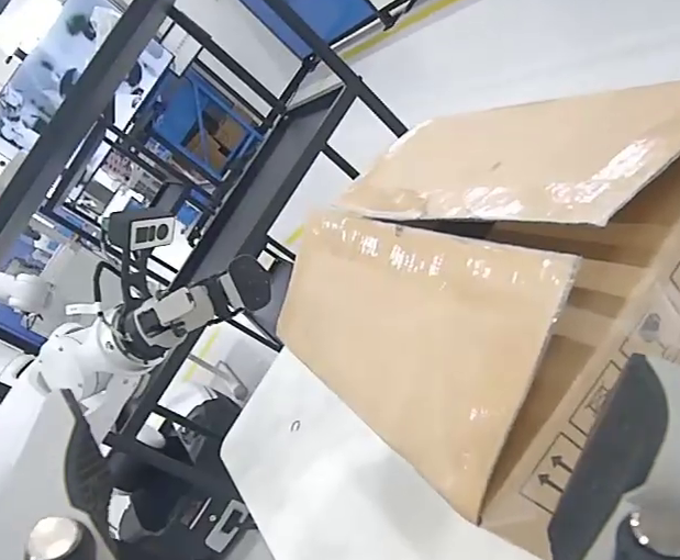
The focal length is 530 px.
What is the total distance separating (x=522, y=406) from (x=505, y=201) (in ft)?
0.391

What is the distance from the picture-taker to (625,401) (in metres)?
0.092

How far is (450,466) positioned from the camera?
24.1 centimetres

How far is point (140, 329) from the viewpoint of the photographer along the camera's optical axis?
21.66 inches

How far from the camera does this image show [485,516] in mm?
221

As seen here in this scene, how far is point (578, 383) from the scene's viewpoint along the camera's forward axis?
0.220 metres

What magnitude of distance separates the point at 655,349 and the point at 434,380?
0.107m

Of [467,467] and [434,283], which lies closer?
[467,467]

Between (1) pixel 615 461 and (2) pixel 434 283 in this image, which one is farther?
(2) pixel 434 283

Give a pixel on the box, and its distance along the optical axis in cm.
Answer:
(557, 273), 23.1 cm

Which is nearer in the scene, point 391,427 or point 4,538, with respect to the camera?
point 4,538

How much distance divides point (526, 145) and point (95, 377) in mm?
493

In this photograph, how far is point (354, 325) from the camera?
362 millimetres

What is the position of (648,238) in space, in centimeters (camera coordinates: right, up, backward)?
(13.9, 1.7, -23.5)

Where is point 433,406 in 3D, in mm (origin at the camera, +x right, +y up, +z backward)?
(46, -69, -268)

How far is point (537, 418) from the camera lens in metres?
0.223

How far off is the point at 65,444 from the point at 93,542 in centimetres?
2.3

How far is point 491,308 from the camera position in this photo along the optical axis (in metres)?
0.259
